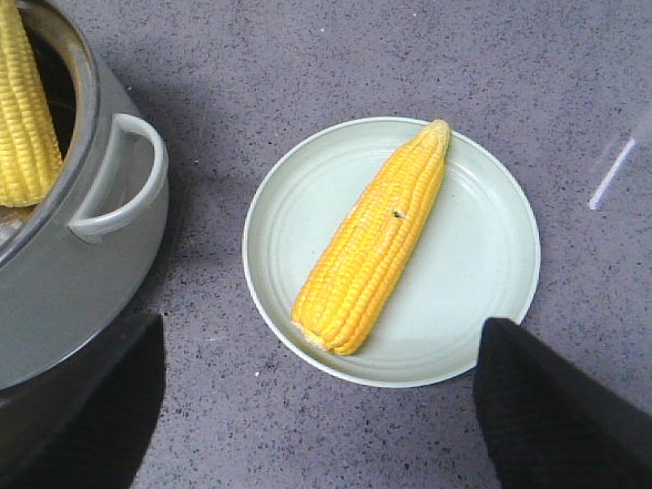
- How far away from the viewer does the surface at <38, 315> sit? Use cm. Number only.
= 29.8
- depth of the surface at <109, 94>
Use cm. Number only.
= 29.9
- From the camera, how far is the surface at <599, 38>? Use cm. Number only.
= 46.4
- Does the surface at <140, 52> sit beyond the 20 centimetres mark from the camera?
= yes
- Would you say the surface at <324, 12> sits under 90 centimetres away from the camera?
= yes
